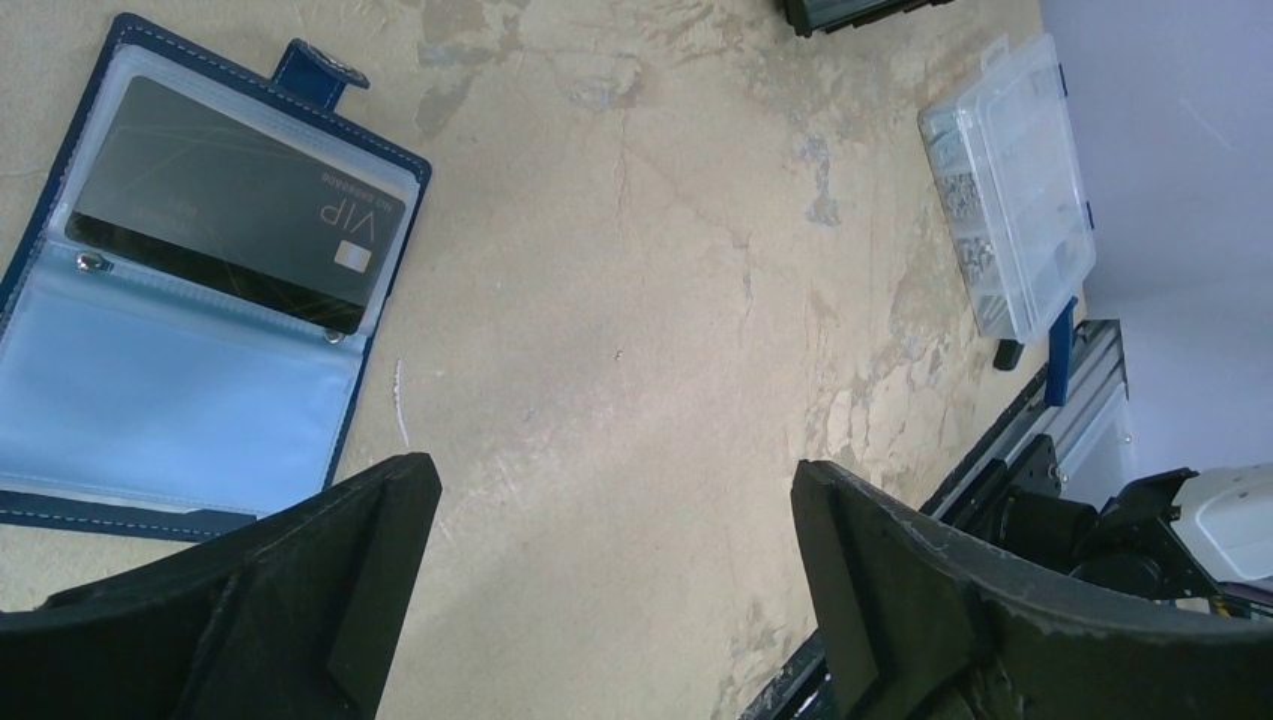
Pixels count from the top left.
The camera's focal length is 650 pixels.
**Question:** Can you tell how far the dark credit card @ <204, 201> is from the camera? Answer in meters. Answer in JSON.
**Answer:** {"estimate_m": 0.204}

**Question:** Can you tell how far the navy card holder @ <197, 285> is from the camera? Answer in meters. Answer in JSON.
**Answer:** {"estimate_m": 0.206}

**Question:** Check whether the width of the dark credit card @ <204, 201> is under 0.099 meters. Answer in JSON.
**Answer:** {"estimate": true}

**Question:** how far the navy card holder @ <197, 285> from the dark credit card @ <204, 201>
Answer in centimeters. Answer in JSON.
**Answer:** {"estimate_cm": 2.7}

